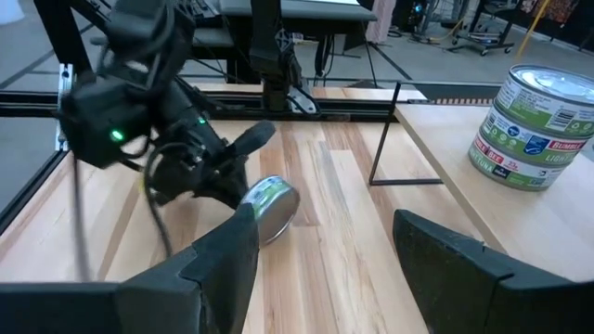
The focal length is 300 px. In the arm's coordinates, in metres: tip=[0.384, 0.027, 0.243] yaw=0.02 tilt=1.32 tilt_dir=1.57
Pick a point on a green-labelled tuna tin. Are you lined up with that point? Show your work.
Green-labelled tuna tin: pixel (545, 149)
Spot straight below the gripper: below the image
Offset right in the image ≈ 0.208 m
Offset up in the image ≈ 0.148 m
Image right, in the arm's axes = (cos(yaw), sin(yaw)) = (cos(0.02), sin(0.02)) = (1.000, 0.020)
Image up, in the arm's axes = (-sin(yaw), cos(yaw)) = (-0.020, 1.000)
Move = offset right × image right + offset up × image up = 0.208 × (1.000, 0.020) + 0.148 × (-0.020, 1.000) = (0.205, 0.152) m
New position = tip + move = (0.384, 0.027) + (0.205, 0.152) = (0.589, 0.179) m
Length of the move = √(0.205² + 0.152²) = 0.255 m
Lined up (within 0.02 m)? 0.255 ≥ 0.02, so no
